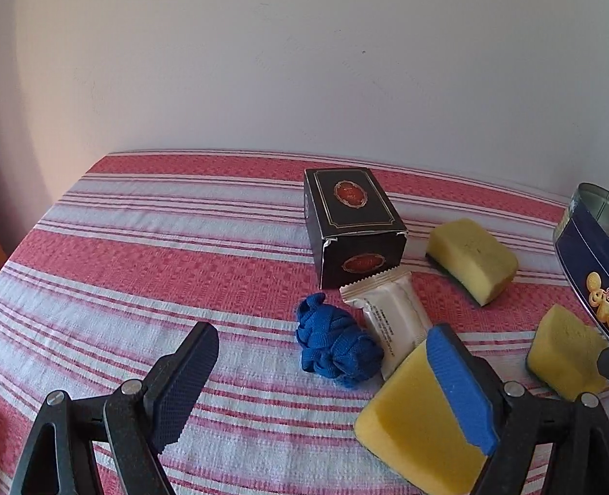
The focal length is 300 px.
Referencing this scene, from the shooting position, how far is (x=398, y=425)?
0.340 feet

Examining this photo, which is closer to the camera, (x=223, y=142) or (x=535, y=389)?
(x=535, y=389)

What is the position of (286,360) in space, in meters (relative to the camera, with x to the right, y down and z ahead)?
(-0.011, 0.065, 0.164)

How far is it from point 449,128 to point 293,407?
35.8 centimetres

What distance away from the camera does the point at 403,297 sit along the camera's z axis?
0.172 m

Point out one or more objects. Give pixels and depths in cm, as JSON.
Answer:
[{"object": "sponge", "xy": [420, 430], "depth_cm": 10.2}]

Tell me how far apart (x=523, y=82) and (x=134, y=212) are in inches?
19.10

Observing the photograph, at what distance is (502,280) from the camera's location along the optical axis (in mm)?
177

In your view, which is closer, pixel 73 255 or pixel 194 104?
pixel 73 255

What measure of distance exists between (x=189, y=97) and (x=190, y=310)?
0.278 m

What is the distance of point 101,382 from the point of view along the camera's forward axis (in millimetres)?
138

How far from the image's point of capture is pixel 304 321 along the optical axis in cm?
16.2

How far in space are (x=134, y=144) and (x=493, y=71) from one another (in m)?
0.495

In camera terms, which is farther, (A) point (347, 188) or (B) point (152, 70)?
(B) point (152, 70)

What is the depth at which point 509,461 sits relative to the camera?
0.135ft

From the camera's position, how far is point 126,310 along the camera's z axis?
0.180 meters

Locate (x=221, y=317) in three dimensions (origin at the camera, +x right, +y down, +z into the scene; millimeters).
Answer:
(-53, 45, 183)

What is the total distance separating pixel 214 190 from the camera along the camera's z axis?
0.293m
